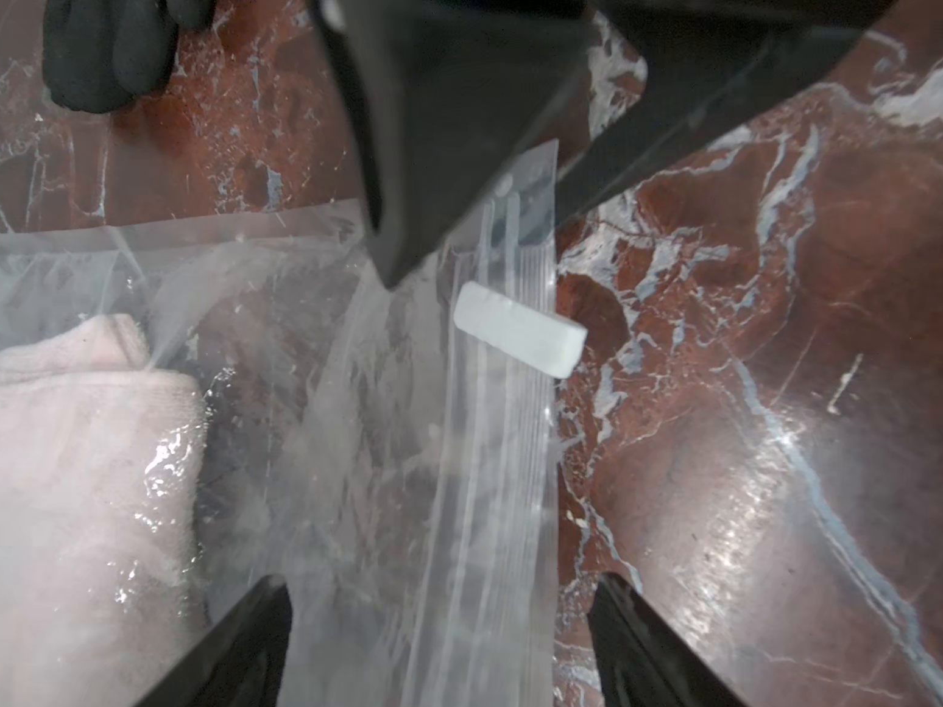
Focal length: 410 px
### sideways + vertical offset from gripper axis to the white slider at pixel (519, 339)
Right by 2.8 cm and up by 3.0 cm.

### tcp to the white slider at pixel (519, 339) along the approach axis, how far
7.0 cm.

